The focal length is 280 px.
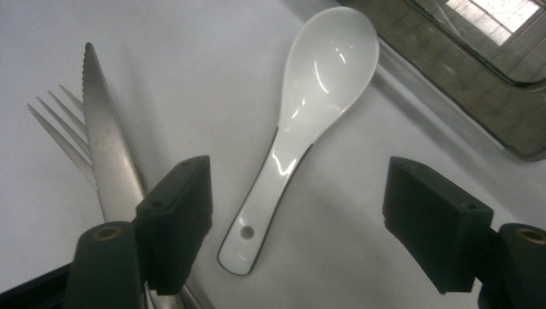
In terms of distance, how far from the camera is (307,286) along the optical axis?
4.96 inches

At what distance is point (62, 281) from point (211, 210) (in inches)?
1.90

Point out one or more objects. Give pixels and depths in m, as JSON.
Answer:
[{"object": "steel table knife", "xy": [106, 155], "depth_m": 0.125}, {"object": "soup spoon", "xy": [303, 121], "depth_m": 0.134}, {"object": "steel fork", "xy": [61, 138], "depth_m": 0.147}]

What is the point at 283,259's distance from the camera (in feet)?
0.424

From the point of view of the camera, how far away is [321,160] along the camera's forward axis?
0.140 meters

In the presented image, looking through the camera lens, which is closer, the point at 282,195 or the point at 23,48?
the point at 282,195

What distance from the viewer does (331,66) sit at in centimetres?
13.7

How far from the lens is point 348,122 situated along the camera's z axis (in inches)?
5.71

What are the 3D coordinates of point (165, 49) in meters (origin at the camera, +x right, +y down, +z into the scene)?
(-0.061, -0.060, 0.159)

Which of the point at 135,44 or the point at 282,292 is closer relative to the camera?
the point at 282,292

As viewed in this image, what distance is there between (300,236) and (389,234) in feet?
0.137

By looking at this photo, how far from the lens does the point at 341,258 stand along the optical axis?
0.129m

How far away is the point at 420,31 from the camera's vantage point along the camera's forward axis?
0.131 meters

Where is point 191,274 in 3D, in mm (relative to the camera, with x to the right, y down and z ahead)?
(-37, 55, 128)

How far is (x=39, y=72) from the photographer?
0.515 feet

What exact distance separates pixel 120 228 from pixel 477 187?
0.500 feet

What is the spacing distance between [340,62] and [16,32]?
188 millimetres
